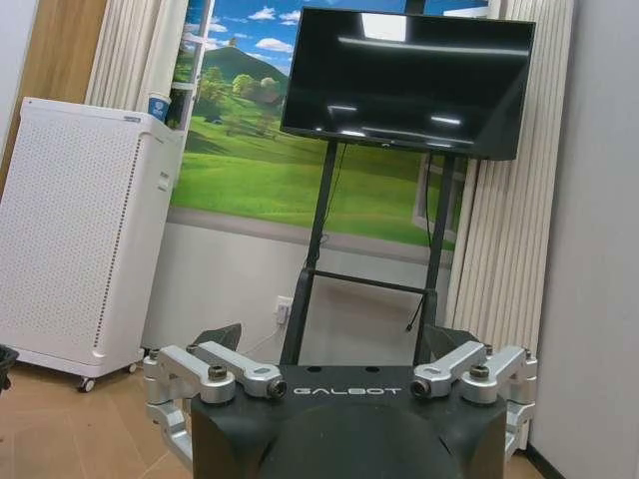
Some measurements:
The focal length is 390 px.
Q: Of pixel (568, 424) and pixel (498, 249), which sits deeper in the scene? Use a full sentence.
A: Depth comparison of pixel (568, 424) and pixel (498, 249): the farther is pixel (498, 249).
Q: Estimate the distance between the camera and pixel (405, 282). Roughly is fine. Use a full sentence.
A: The camera depth at pixel (405, 282) is 1.8 metres.
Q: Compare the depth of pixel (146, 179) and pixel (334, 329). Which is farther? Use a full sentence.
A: Of pixel (146, 179) and pixel (334, 329), the camera is farther from pixel (334, 329).
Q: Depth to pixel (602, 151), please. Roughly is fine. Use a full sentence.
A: The z-distance from the camera to pixel (602, 151) is 1.4 metres.
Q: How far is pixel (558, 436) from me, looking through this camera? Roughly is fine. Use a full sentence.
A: Along the camera's viewing axis, pixel (558, 436) is 1.4 metres out.
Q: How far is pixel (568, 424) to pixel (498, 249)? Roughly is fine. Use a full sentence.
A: From pixel (568, 424) to pixel (498, 249) it is 0.7 metres.
